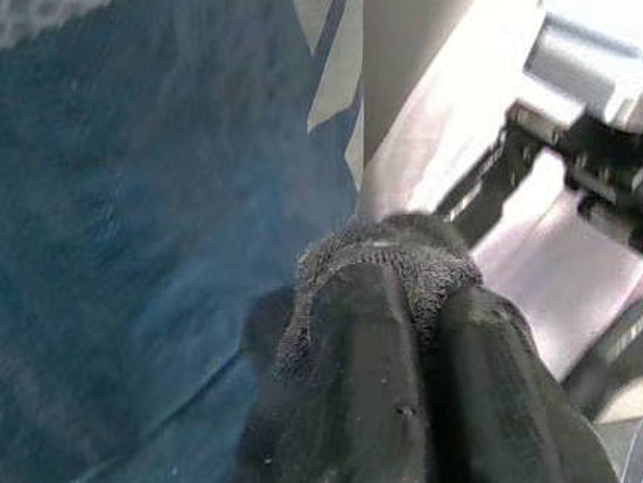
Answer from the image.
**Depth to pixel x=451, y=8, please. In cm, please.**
Pixel x=451, y=8 sits about 43.2 cm away.

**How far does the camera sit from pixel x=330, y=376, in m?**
It's roughly 0.066 m from the lens.

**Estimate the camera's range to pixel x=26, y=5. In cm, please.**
I'd say 16.2 cm.

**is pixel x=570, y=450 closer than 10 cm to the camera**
Yep.

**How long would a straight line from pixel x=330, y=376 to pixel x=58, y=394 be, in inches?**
Somewhere around 8.7 in.

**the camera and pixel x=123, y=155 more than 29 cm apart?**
Nope.

